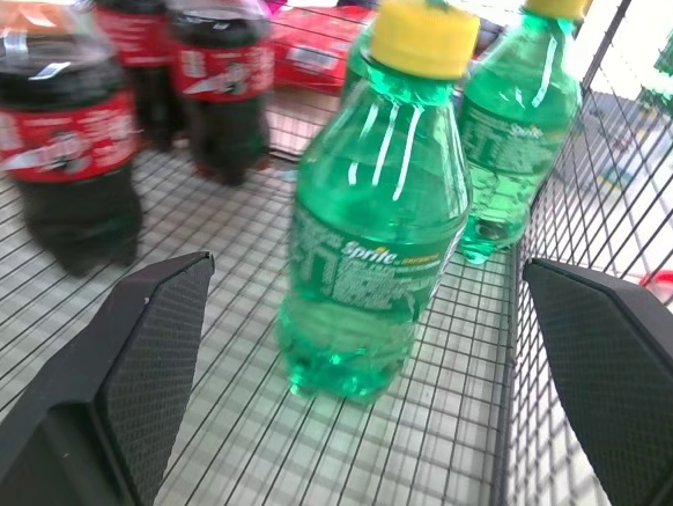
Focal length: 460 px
the bottle seen at (381, 212) distance from lens:
14.4 cm
the point at (534, 474) depth value:
19.7 cm
viewer distance to the point at (46, 90):
18.4 cm
the point at (32, 49) depth value:
18.0 cm
point-to-point distance the point at (551, 454)–the bottle seen at (381, 212):
14.5 cm
